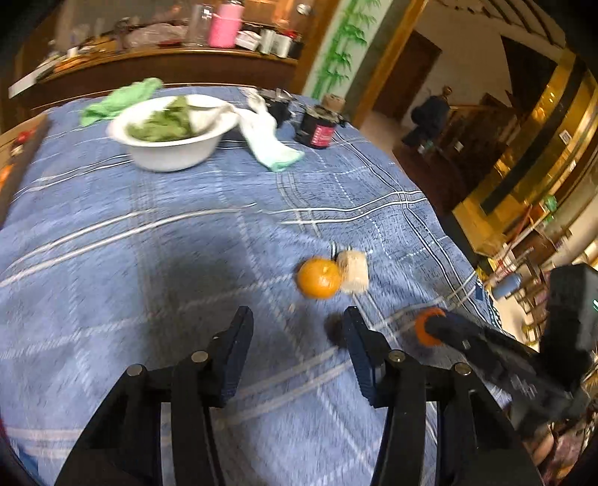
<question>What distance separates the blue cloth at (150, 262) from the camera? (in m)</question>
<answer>0.15 metres or so.</answer>
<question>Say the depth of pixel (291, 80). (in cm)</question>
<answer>Around 56 centimetres.</answer>
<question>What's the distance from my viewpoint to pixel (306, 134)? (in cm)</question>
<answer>Around 32 centimetres.</answer>
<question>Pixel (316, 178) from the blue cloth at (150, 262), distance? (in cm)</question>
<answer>It comes to 21 centimetres.</answer>
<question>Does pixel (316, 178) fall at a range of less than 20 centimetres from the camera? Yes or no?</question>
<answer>No</answer>
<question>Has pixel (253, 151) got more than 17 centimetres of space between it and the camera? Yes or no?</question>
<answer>Yes</answer>
